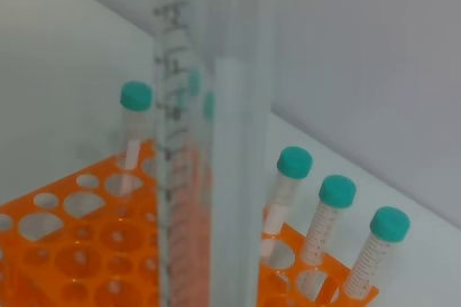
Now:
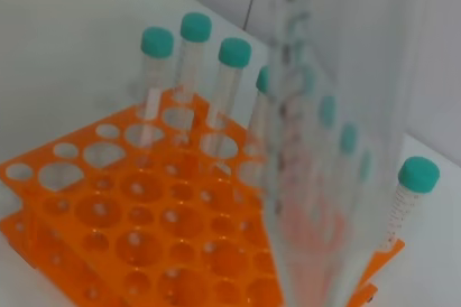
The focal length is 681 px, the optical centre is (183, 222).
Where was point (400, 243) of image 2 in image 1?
[375, 290]
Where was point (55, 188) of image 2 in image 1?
[35, 238]
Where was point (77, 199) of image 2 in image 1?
[57, 249]
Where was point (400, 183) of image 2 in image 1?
[372, 232]
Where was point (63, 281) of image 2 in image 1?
out of view
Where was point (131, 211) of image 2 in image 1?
[111, 260]
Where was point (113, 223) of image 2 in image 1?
[93, 272]
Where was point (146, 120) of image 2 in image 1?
[125, 170]
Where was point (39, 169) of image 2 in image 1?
[20, 219]
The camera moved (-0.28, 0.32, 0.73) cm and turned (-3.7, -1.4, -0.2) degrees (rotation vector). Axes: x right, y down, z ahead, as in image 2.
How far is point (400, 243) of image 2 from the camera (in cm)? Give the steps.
Match in image 1: (375, 290)
Lens distortion: small
Corrected for the turn = (375, 290) rotated by (3.7, 1.4, 0.2) degrees = (392, 247)
Parallax in x = 392 - 400 = -8 px, too small to triangulate
Depth ~ 43.6 cm
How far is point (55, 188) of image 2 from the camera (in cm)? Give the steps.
Match in image 1: (35, 238)
Lens distortion: small
Corrected for the turn = (35, 238) rotated by (3.7, 1.4, 0.2) degrees = (52, 194)
Parallax in y = 194 - 188 = 6 px, too small to triangulate
Depth ~ 42.9 cm
